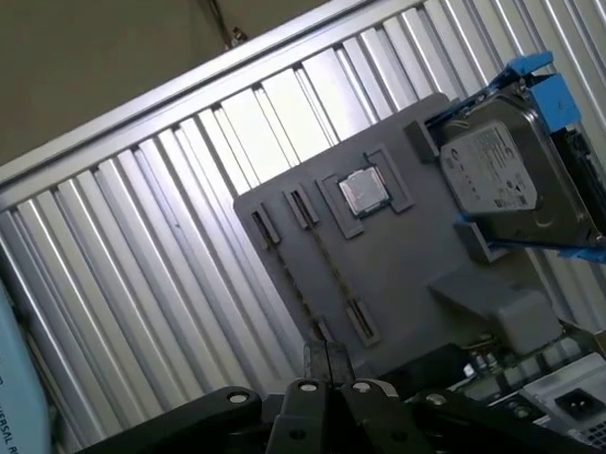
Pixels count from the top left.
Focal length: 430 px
> What depth does the camera see the spot at pixel (449, 361) at?
1. 13 inches 2. 8 inches 3. 5 inches
1
> depth of the spot at pixel (510, 70)
1. 3 inches 2. 9 inches 3. 14 inches 4. 5 inches
2
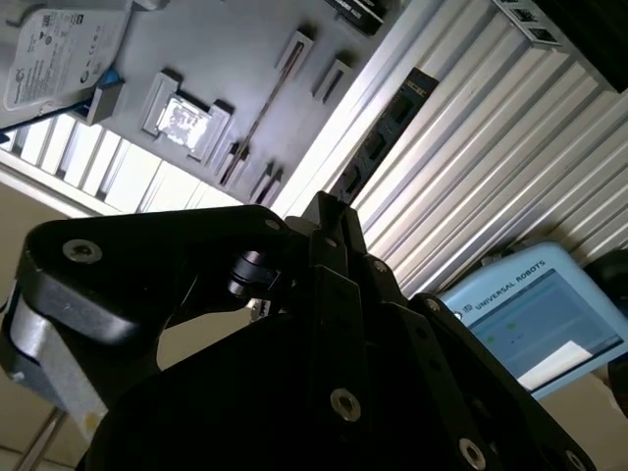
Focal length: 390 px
> What depth does the camera see the spot at pixel (37, 353) at (inches)? Roughly is fine.
3 inches
> depth of the spot at pixel (106, 64)
1. 25 inches 2. 8 inches 3. 12 inches 4. 17 inches
3
